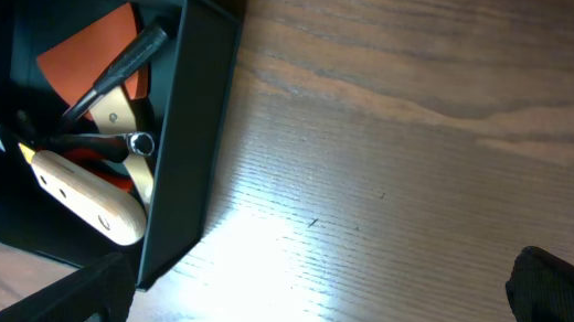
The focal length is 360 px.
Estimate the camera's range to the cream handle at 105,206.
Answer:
21.7 centimetres
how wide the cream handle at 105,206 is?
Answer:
2.6 centimetres
